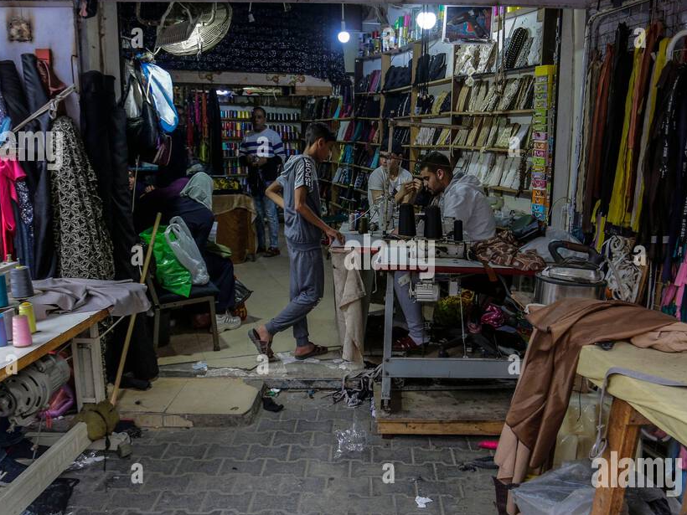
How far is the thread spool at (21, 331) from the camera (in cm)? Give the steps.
Edges: (21, 314), (22, 347)
Physical size ≈ 15.3 cm
Apparent size = √((22 − 21)² + (347 − 314)²) = 33 px
Focal length ≈ 660 px
Depth = focal length × physical size / apparent size = 660 × 15.3 / 33 = 306.0 cm
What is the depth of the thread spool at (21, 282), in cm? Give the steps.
Edges: (17, 264), (24, 299)
Physical size ≈ 18.3 cm
Apparent size = √((24 − 17)² + (299 − 264)²) = 36 px
Depth = focal length × physical size / apparent size = 660 × 18.3 / 36 = 335.5 cm
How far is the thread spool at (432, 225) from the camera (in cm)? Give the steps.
Edges: (433, 206), (433, 240)
Physical size ≈ 26.9 cm
Apparent size = 240 − 206 = 34 px
Depth = focal length × physical size / apparent size = 660 × 26.9 / 34 = 522.2 cm
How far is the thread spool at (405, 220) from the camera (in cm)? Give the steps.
Edges: (408, 203), (406, 237)
Physical size ≈ 27.2 cm
Apparent size = √((408 − 406)² + (237 − 203)²) = 34 px
Depth = focal length × physical size / apparent size = 660 × 27.2 / 34 = 528.0 cm
